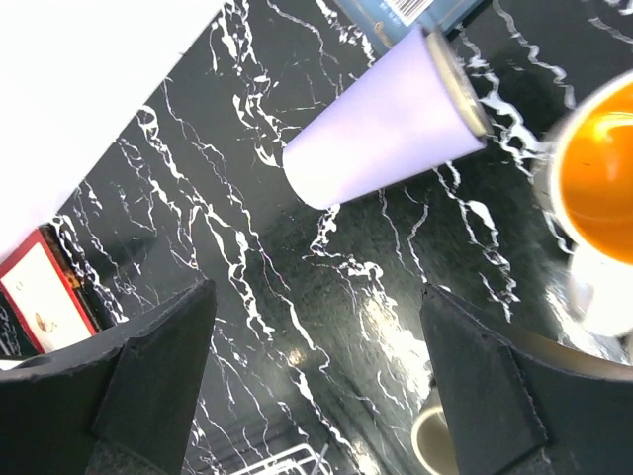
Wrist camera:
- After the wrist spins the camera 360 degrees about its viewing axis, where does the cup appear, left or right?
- Right
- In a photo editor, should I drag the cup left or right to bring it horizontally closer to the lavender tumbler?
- Left
